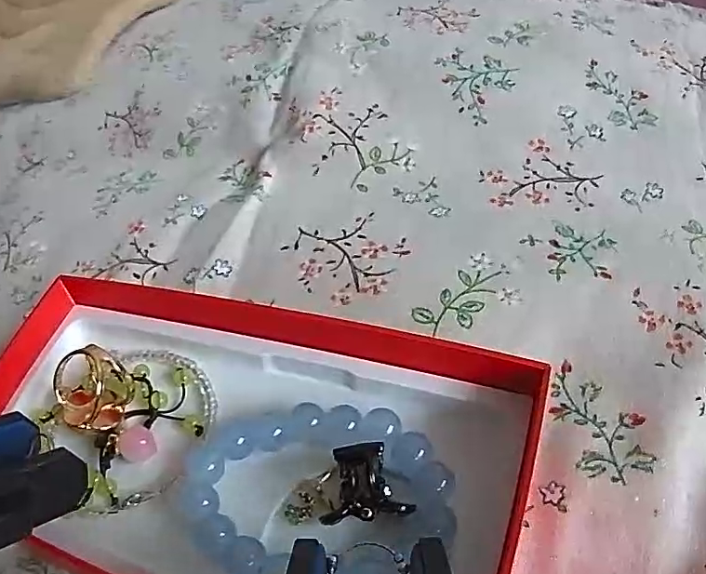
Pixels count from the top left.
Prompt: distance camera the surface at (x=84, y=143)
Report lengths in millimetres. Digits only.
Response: 383

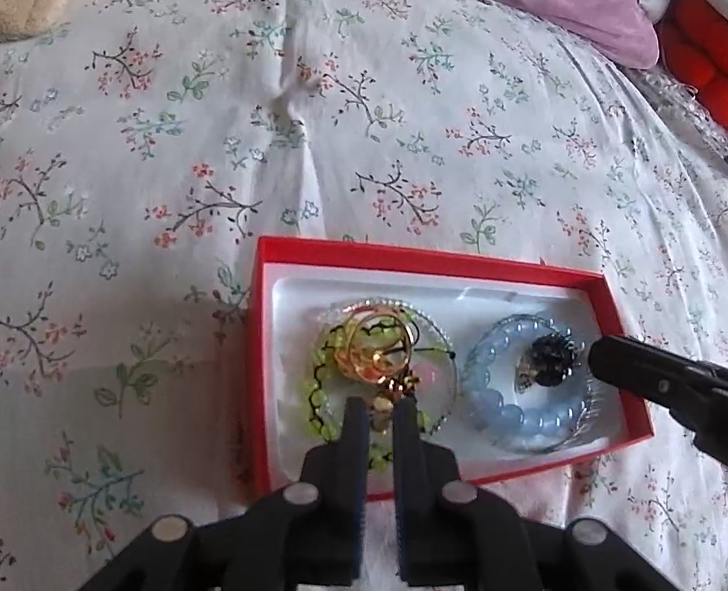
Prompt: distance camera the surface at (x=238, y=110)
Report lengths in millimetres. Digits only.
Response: 247

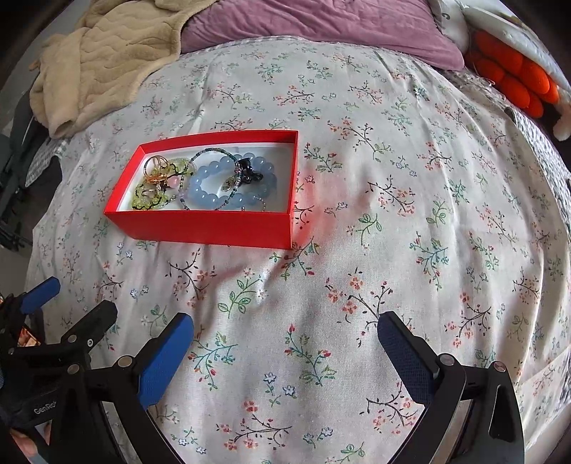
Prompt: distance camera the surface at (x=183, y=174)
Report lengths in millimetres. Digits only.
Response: 176

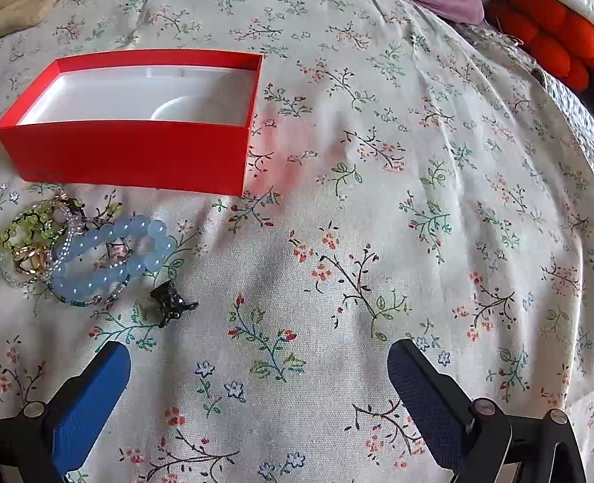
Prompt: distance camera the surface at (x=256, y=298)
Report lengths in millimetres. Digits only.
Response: 167

